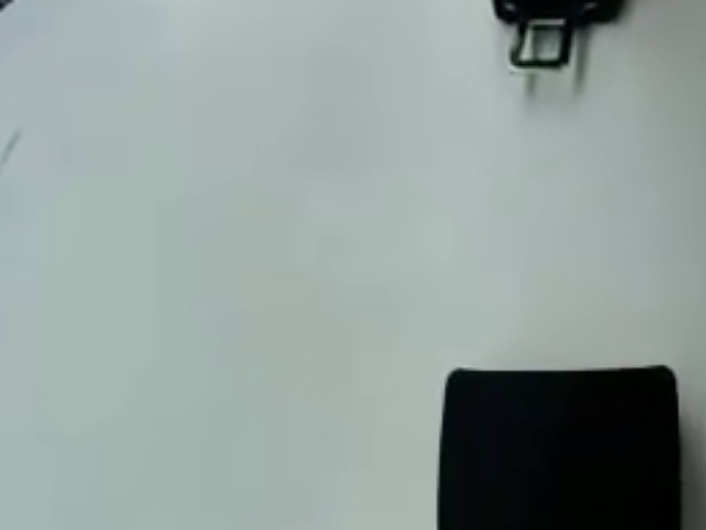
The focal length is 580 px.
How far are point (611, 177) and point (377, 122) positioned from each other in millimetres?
89

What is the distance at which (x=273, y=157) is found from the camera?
0.737ft

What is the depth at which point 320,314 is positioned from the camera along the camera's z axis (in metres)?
0.178

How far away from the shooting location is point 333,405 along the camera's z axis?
0.161 metres

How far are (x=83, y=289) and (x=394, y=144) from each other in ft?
0.488

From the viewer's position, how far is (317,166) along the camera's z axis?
0.694 ft

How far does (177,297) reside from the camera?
0.685 ft

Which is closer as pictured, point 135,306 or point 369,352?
point 369,352

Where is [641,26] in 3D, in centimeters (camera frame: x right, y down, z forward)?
(10.3, -9.4, 18.9)

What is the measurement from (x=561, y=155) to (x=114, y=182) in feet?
0.687

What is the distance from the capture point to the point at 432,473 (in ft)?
0.458

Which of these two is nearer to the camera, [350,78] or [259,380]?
[259,380]

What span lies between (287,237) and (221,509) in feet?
0.296

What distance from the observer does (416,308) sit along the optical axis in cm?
16.5

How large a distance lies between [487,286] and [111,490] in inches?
5.76

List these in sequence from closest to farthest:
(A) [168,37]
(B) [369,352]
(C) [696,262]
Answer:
(C) [696,262] < (B) [369,352] < (A) [168,37]

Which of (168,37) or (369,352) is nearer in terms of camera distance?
(369,352)

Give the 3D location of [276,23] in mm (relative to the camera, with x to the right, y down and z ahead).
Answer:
(-47, -123, 284)

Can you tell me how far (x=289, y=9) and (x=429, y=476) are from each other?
9.60 inches

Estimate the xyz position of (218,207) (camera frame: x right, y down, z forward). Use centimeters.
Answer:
(-5.4, -2.2, 22.4)

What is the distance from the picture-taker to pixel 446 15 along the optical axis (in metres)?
0.232

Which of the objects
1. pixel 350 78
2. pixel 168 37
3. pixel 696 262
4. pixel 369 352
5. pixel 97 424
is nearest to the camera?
pixel 696 262

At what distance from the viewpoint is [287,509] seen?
0.152 m
